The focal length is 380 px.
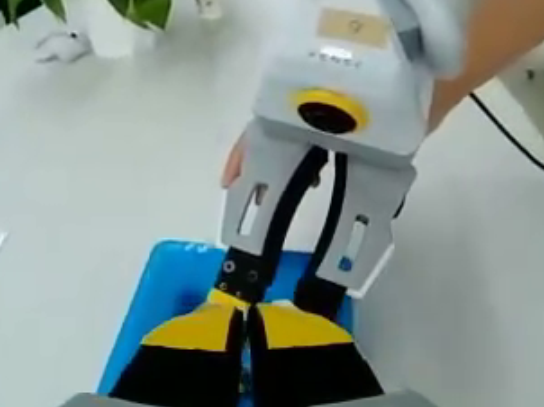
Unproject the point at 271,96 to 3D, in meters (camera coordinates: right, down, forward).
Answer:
(0.000, -0.042, 0.144)

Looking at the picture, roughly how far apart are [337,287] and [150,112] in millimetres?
356

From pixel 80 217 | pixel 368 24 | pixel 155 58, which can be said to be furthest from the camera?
pixel 155 58

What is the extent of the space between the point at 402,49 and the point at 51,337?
0.28 m

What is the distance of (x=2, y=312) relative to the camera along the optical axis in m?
0.23

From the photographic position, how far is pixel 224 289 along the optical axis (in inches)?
6.96

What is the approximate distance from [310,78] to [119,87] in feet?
1.49

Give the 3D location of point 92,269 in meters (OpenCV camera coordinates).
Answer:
(-0.139, 0.057, 0.275)

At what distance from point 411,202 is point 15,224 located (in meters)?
0.37

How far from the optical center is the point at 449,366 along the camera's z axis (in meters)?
0.22

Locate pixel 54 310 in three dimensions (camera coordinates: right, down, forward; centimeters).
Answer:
(-15.8, 8.8, 24.4)

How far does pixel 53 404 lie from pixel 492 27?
1.216 feet

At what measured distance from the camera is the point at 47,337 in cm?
22.7

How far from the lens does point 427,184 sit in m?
0.34

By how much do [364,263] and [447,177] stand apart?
22.4 centimetres

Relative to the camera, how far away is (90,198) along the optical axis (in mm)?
332

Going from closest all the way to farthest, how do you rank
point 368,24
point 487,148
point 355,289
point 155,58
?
point 368,24
point 355,289
point 487,148
point 155,58

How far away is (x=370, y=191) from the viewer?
176 mm

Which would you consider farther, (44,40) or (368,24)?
(44,40)

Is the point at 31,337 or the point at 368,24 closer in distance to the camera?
the point at 368,24

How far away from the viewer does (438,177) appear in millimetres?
348

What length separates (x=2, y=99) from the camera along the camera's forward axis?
1.580 feet

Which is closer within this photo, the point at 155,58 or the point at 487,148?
the point at 487,148
